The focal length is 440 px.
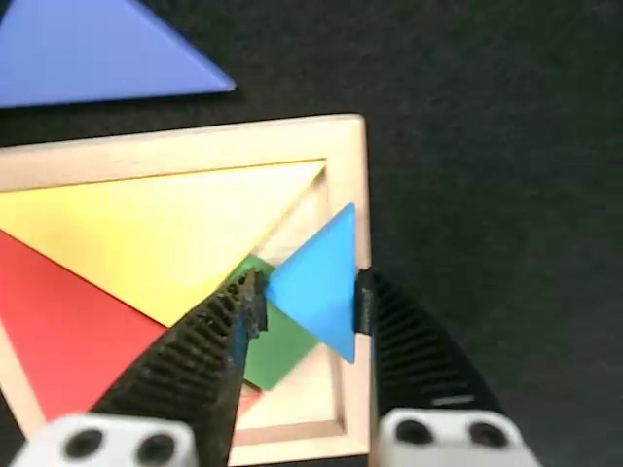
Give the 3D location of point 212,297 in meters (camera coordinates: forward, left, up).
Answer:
(0.117, 0.025, -0.018)

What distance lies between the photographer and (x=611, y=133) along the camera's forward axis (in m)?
0.139

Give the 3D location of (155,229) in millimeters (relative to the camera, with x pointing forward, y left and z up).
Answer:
(130, 45, 0)

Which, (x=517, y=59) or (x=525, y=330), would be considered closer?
(x=517, y=59)

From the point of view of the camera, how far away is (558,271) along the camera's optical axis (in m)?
0.157

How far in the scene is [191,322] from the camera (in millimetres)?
107

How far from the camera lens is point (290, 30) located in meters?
0.117

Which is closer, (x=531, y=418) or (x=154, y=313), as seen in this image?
(x=154, y=313)

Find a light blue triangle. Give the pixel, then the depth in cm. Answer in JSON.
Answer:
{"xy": [317, 277], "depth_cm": 13.0}

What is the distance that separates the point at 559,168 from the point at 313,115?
0.081m

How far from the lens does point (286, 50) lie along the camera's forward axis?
119 mm

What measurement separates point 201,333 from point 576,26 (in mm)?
132

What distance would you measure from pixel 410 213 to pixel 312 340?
5.5 cm

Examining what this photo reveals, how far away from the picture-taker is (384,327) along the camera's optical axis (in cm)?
10.4

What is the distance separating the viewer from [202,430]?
80mm

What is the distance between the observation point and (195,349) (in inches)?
3.84
